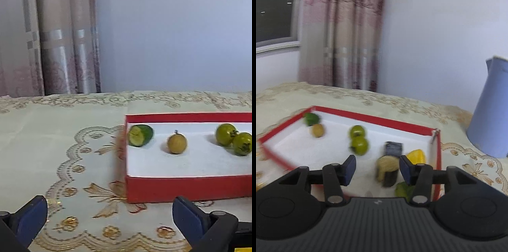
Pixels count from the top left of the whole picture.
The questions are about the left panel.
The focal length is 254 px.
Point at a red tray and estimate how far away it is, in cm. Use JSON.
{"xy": [231, 185], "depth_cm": 25.1}
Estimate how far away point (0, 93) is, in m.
0.850
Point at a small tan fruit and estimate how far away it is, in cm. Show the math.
Position in the image: (177, 143)
Edges: (168, 152), (184, 136)
Size in pixels = √((184 - 168)² + (152 - 136)²) = 23 px
Real size ≈ 3.2 cm
Depth = focal length · real size / size in pixels = 254 · 3.2 / 23 = 35.3 cm
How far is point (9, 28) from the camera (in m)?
0.779
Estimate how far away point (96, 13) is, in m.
1.262
